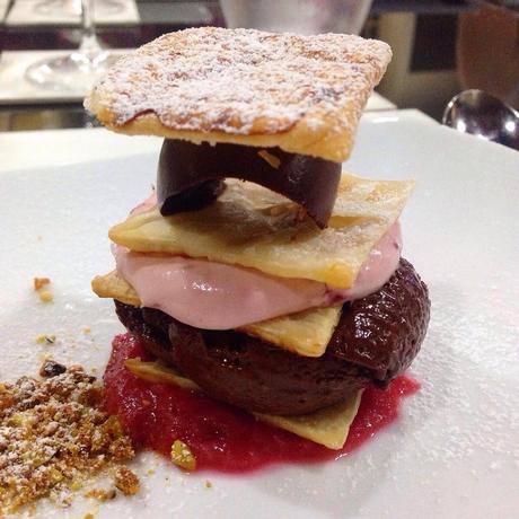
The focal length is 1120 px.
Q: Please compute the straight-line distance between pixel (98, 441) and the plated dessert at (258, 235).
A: Looks like 6.3 cm.
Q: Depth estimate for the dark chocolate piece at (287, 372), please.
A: Close to 26.8 cm.
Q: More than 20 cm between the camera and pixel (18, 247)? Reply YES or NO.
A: YES
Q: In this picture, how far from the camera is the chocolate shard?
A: I'd estimate 25.9 cm.
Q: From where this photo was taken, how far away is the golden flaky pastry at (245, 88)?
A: Its depth is about 24.8 cm.
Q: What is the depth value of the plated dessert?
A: It's 26.8 cm away.
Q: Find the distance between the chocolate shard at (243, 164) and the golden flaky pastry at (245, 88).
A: Estimated: 1.9 cm.
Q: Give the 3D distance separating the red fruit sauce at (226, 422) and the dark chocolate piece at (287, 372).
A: 2.2 cm
